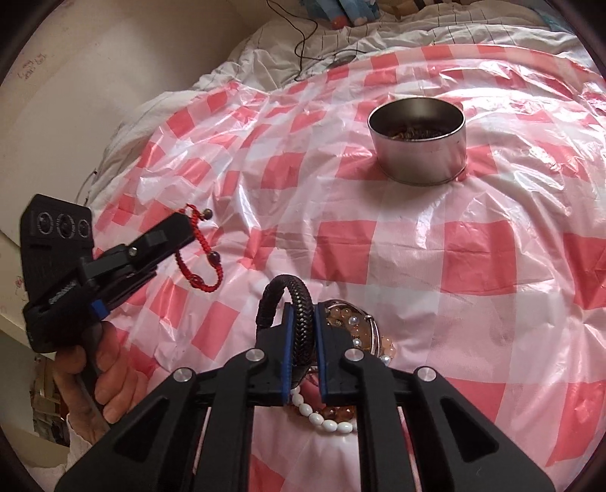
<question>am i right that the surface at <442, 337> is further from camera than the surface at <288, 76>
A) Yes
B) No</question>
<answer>B</answer>
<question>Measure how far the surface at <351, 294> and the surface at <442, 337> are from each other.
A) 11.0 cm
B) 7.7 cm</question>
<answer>B</answer>
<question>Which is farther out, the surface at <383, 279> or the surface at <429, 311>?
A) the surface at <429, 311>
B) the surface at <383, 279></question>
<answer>B</answer>
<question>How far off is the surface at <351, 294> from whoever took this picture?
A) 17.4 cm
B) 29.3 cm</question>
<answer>A</answer>
